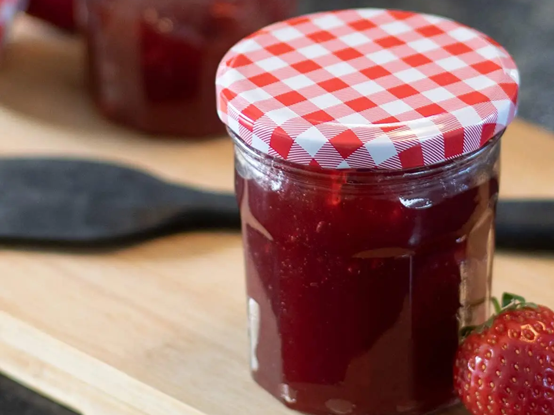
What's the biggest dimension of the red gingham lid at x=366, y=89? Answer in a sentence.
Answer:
Along its longest axis, the red gingham lid at x=366, y=89 measures 3.1 inches.
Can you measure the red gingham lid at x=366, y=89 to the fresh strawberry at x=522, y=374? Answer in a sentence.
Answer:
The fresh strawberry at x=522, y=374 lies at a distance from the red gingham lid at x=366, y=89 of about 3.3 inches.
